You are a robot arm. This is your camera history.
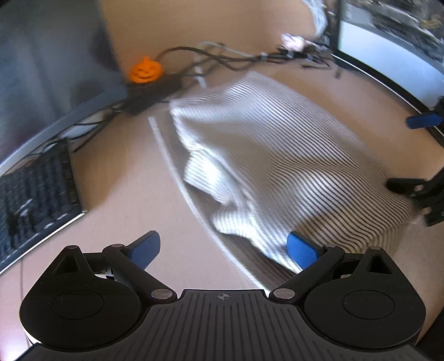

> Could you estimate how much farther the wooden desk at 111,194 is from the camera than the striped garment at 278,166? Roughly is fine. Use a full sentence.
The difference in camera distance, the wooden desk at 111,194 minus the striped garment at 278,166, is 58 mm.
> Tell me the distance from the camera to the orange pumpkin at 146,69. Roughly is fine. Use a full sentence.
The camera is separated from the orange pumpkin at 146,69 by 319 mm.
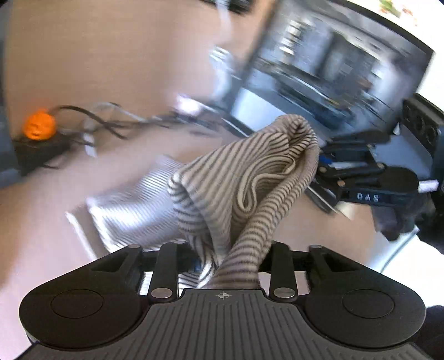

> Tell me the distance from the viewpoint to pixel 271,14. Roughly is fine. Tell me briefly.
The scene depth at pixel 271,14 is 341 mm.
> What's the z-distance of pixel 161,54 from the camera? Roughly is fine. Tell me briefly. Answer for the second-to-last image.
Pixel 161,54 is at a depth of 341 mm.
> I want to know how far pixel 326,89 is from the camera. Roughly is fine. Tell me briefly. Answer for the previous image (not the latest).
Looking through the camera, pixel 326,89 is about 326 mm away.
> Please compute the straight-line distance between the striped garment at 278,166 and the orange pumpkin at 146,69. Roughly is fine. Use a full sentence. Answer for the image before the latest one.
Between the striped garment at 278,166 and the orange pumpkin at 146,69, the distance is 302 mm.
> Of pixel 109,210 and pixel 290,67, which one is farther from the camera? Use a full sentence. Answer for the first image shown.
Out of pixel 290,67 and pixel 109,210, the one further from the camera is pixel 290,67.
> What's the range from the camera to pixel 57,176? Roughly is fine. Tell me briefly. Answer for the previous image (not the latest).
Pixel 57,176 appears at a camera distance of 220 mm.
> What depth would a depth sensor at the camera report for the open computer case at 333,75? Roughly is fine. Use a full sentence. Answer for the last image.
From the lens, the open computer case at 333,75 is about 349 mm away.
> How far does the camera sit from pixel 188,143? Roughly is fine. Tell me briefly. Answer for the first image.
Pixel 188,143 has a depth from the camera of 214 mm.
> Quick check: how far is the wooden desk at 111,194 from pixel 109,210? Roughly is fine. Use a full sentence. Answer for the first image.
Going straight from the wooden desk at 111,194 to pixel 109,210 covers 23 mm.
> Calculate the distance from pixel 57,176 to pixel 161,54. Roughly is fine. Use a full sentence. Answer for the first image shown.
The vector from pixel 57,176 to pixel 161,54 has a length of 292 mm.
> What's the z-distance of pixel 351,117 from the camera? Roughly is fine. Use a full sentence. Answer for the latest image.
Seen from the camera, pixel 351,117 lies at a depth of 398 mm.
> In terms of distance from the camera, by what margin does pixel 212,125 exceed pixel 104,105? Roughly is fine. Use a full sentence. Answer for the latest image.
The front-to-back separation from pixel 104,105 back to pixel 212,125 is 197 mm.
